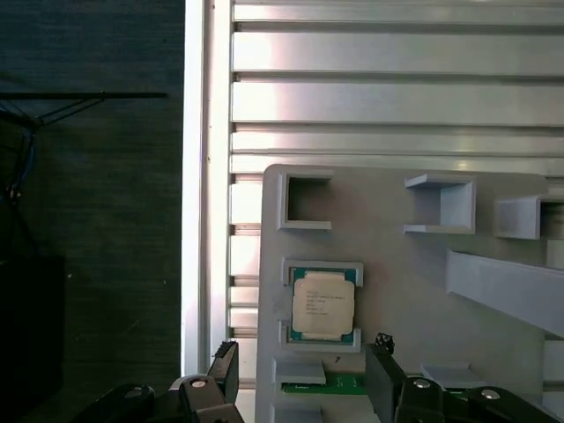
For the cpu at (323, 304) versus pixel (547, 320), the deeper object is the cpu at (323, 304).
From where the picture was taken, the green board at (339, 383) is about ten inches away.
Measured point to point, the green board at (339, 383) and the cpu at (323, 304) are two inches apart.
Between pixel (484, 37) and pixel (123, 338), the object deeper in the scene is pixel (123, 338).
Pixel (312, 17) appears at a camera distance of eleven inches.
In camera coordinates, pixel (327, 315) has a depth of ten inches.
